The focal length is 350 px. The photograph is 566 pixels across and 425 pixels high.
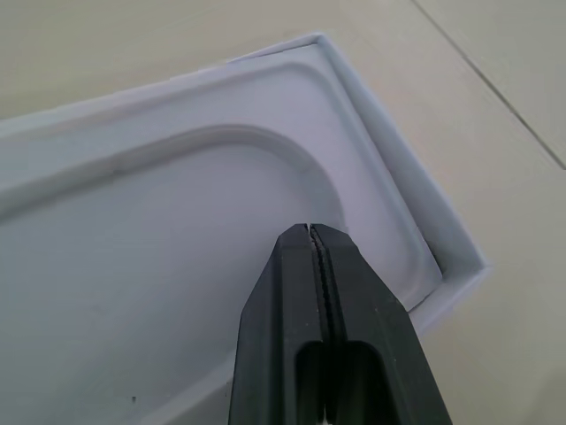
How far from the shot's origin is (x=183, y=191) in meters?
0.100

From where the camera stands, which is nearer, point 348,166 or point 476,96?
point 348,166

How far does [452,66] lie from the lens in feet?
0.582

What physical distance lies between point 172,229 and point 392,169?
0.251 ft

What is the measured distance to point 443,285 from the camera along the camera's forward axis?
0.356ft

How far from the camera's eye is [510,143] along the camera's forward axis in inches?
6.63

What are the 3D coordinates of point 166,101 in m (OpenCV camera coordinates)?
(-0.035, -0.035, 0.110)

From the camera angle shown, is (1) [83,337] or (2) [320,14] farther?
(2) [320,14]

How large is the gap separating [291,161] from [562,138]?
6.29 inches

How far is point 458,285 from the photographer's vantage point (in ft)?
0.350

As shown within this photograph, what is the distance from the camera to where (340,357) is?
5.9 centimetres

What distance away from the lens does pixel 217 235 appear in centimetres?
9.8

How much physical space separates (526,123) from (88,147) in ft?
0.652

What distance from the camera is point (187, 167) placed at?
0.103 m

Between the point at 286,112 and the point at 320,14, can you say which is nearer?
the point at 286,112

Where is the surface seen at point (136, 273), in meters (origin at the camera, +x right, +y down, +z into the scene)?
(-0.036, 0.015, 0.088)

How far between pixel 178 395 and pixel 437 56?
0.188 meters
